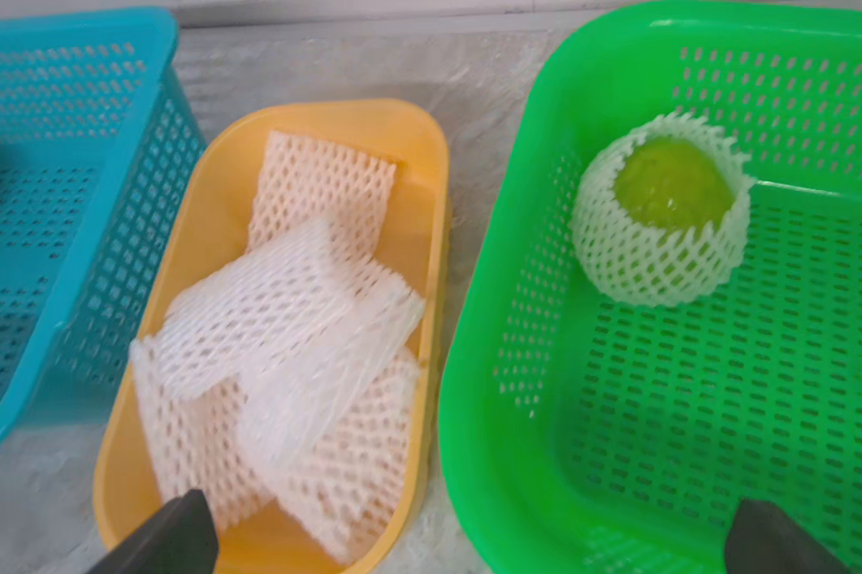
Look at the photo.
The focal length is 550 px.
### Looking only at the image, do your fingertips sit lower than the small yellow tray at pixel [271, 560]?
No.

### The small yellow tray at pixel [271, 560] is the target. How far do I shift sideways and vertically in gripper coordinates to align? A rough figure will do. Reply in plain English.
The in-plane displacement from the gripper axis to the small yellow tray at pixel [271, 560] amounts to 10 centimeters to the left and 18 centimeters down.

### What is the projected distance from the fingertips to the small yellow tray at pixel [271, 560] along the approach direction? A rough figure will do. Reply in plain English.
In the gripper's forward direction, the gap from the tips to the small yellow tray at pixel [271, 560] measures 11 centimeters.

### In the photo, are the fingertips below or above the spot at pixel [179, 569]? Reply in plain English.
In the photo, the fingertips are above the spot at pixel [179, 569].

